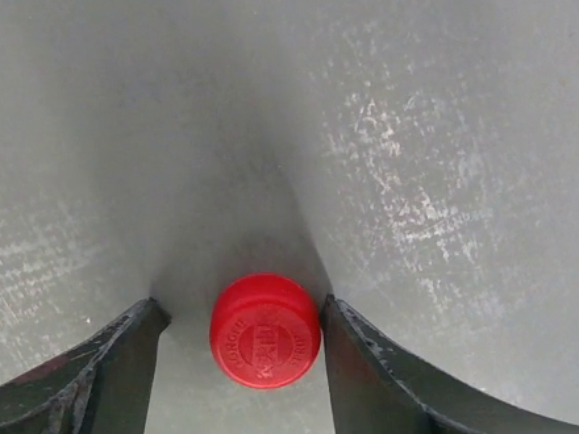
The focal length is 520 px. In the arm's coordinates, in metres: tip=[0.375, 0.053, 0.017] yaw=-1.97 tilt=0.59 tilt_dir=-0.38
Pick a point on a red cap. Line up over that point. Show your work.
Red cap: pixel (263, 326)
Spot straight below the gripper: (240, 309)
Error right in the picture ≈ 0.007 m
Error up in the picture ≈ 0.000 m
Picture right, in the arm's axes = (cos(yaw), sin(yaw)) = (cos(-1.97), sin(-1.97)) = (-0.389, -0.921)
Picture up, in the arm's axes = (-sin(yaw), cos(yaw)) = (0.921, -0.389)
Move = error right × picture right + error up × picture up = 0.007 × (-0.389, -0.921) + 0.000 × (0.921, -0.389) = (-0.003, -0.006) m
Goal = tip + move = (0.375, 0.053) + (-0.003, -0.006) = (0.372, 0.047) m
Length of the move = √((-0.003)² + (-0.006)²) = 0.007 m
Lined up before moving (within 0.02 m)? 0.007 < 0.02, so yes
